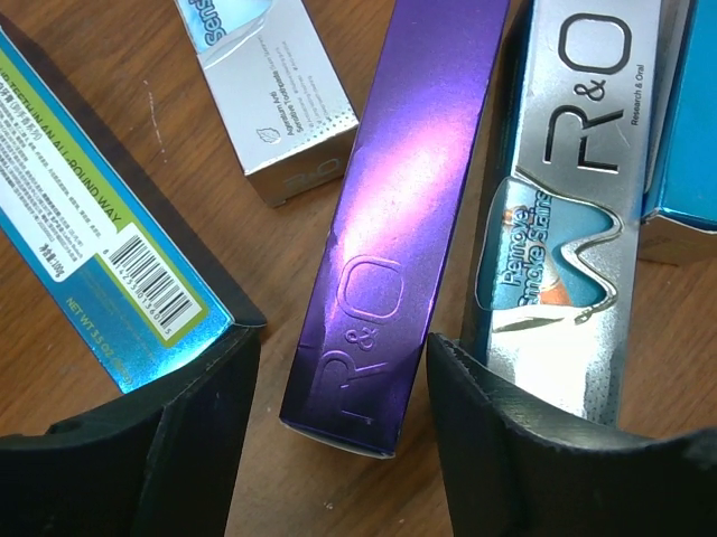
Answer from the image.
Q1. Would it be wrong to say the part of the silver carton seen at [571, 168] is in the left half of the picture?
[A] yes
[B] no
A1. A

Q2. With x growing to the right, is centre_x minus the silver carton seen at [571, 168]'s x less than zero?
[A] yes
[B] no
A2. A

